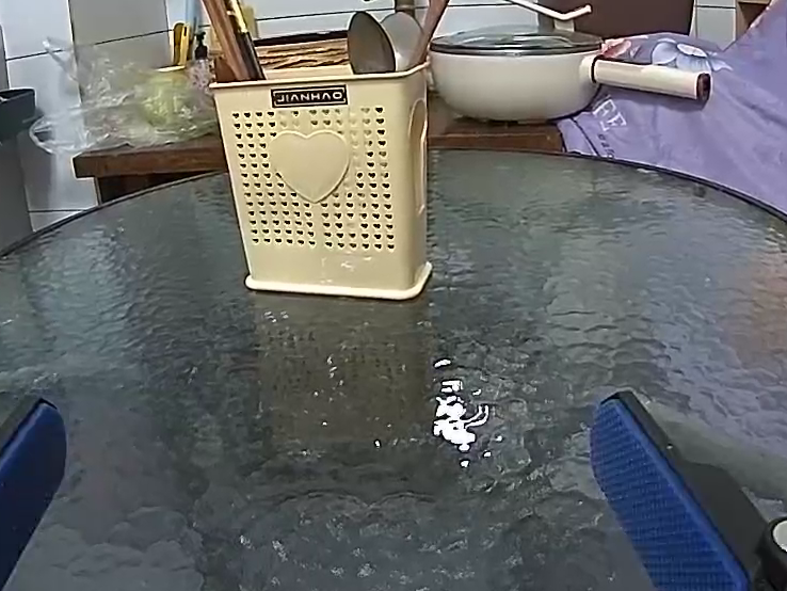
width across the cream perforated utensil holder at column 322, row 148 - 14 cm
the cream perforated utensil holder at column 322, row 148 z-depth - 43 cm
